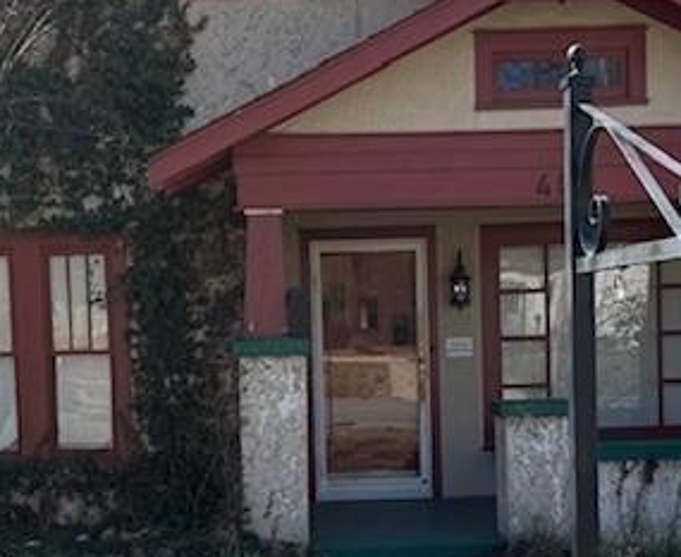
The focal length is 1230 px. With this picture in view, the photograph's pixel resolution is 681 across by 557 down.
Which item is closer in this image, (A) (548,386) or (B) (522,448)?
(B) (522,448)

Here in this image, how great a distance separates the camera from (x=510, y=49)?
30.4 ft

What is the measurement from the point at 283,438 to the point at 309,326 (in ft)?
7.12

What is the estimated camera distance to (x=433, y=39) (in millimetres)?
8837

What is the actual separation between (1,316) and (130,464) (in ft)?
5.59

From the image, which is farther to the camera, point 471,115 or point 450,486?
point 450,486

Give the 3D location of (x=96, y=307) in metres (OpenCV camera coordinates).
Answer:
(-2.10, 0.25, 10.47)

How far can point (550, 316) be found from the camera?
11.4 m

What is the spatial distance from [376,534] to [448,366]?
81.0 inches

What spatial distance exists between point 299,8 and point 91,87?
75.5 inches

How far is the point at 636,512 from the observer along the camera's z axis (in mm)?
8979

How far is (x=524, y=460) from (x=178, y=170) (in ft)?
10.9

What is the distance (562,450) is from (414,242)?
2.83 m

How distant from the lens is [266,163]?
8.93 m

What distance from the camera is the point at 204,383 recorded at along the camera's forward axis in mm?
10387

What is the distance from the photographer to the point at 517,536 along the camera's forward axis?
9.14 meters

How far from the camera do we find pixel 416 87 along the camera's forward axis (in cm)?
914

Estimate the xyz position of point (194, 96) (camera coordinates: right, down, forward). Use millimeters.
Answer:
(-1256, -1556, 10567)

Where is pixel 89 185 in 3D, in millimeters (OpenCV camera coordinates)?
(-2137, -792, 10383)

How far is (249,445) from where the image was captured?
884 centimetres

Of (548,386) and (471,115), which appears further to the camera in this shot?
(548,386)
